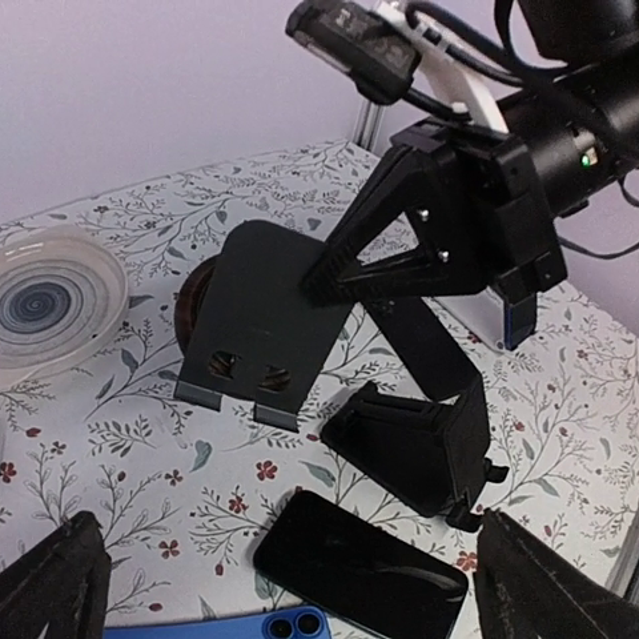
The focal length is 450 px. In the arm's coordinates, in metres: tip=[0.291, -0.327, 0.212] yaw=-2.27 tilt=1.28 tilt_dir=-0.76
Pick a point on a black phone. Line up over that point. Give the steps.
Black phone: at (322, 553)
Spot straight below the gripper: (225, 636)
Gap right in the picture ≈ 0.061 m
Gap up in the picture ≈ 0.059 m
Picture right, in the arm's axes = (cos(yaw), sin(yaw)) = (cos(-2.27), sin(-2.27)) = (-0.644, -0.765)
Picture up, in the arm's axes = (-sin(yaw), cos(yaw)) = (0.765, -0.644)
Move = gap right * picture right + gap up * picture up = 0.061 * (-0.644, -0.765) + 0.059 * (0.765, -0.644) = (0.006, -0.085) m
Goal = tip + move = (0.291, -0.327) + (0.006, -0.085) = (0.297, -0.412) m
Length of the move = sqrt(0.006^2 + (-0.085)^2) = 0.085 m
Lined up before moving (within 0.02 m)? 0.085 >= 0.02, so no
